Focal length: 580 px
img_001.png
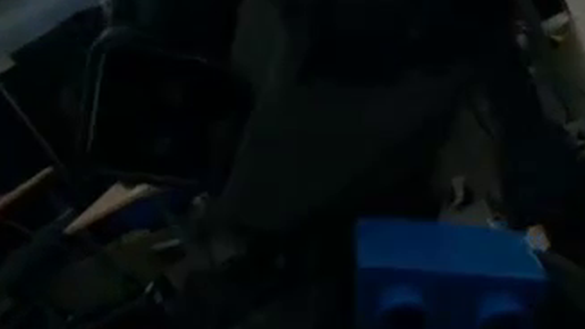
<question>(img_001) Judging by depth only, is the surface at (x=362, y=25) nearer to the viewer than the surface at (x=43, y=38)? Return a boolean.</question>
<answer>True</answer>
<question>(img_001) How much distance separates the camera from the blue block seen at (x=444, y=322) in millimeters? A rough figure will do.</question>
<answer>About 91 millimeters.</answer>
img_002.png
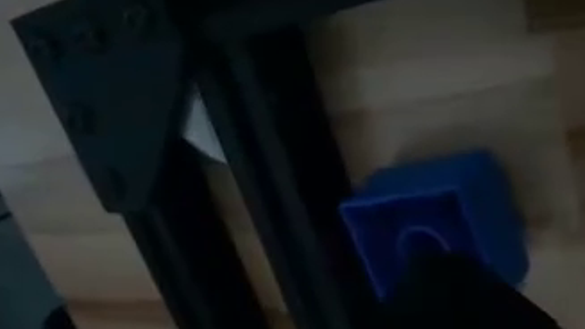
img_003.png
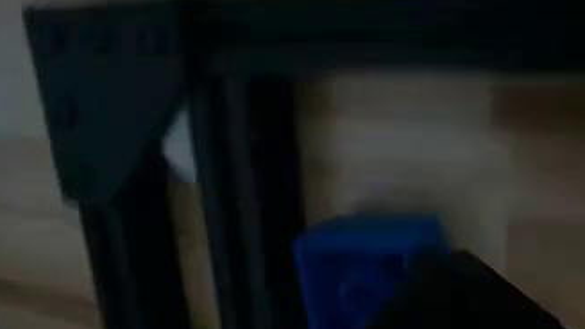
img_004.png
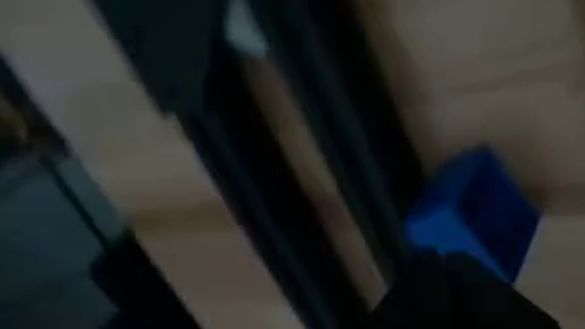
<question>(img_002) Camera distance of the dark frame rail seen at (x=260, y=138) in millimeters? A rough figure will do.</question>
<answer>About 141 millimeters.</answer>
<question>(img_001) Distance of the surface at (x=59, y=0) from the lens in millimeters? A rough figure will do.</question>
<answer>About 4231 millimeters.</answer>
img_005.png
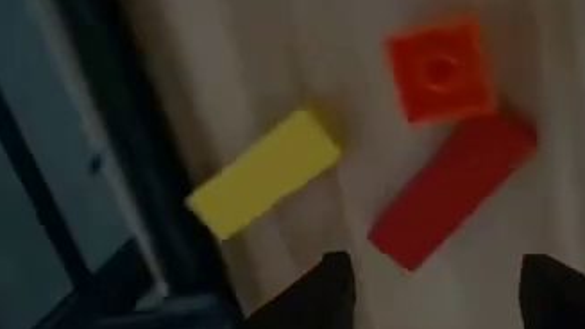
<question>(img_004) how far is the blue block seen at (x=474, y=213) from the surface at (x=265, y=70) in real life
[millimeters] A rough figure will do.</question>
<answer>About 89 millimeters.</answer>
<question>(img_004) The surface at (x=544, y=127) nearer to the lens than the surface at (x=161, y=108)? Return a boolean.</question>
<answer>True</answer>
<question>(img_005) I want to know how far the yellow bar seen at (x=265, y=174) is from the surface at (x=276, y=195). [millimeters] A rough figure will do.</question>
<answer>About 10 millimeters.</answer>
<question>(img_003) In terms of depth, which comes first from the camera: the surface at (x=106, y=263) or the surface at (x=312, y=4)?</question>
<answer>The surface at (x=312, y=4).</answer>
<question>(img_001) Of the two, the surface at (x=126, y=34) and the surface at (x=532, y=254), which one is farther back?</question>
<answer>The surface at (x=126, y=34).</answer>
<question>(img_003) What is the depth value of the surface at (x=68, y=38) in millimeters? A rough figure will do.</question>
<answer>About 172 millimeters.</answer>
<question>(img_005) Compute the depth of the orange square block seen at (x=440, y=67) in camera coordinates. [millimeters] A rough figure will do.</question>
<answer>About 185 millimeters.</answer>
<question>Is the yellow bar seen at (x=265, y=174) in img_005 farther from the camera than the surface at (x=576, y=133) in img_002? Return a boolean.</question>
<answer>True</answer>
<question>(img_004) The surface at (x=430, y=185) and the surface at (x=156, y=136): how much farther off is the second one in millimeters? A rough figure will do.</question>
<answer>About 87 millimeters.</answer>
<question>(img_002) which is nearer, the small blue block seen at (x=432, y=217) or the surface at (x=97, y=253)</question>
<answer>The small blue block seen at (x=432, y=217).</answer>
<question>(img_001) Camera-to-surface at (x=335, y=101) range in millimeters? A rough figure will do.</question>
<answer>About 124 millimeters.</answer>
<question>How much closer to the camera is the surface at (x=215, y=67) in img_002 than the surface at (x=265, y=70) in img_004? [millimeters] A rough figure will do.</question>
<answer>65 millimeters.</answer>
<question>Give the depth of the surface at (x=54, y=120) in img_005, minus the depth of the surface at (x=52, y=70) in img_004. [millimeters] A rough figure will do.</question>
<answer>1173 millimeters.</answer>
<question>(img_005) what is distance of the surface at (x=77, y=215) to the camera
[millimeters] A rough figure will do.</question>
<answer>About 1550 millimeters.</answer>
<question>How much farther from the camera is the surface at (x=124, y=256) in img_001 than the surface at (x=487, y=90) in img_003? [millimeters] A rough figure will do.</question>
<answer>3602 millimeters.</answer>
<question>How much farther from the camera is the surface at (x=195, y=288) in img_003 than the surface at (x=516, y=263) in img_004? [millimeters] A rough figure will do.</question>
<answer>49 millimeters.</answer>
